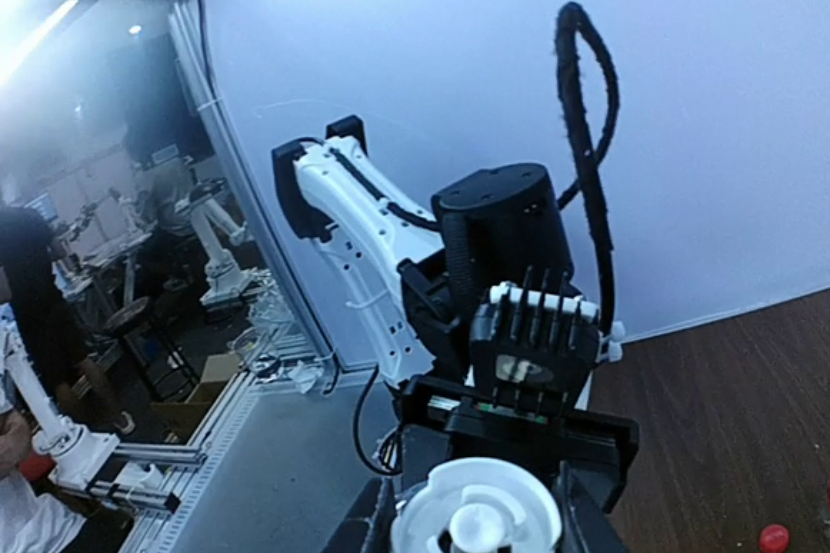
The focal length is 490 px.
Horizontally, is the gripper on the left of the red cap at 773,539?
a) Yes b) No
a)
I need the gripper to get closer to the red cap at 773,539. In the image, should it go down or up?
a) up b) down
b)
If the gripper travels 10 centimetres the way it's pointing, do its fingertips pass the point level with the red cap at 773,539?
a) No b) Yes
a)
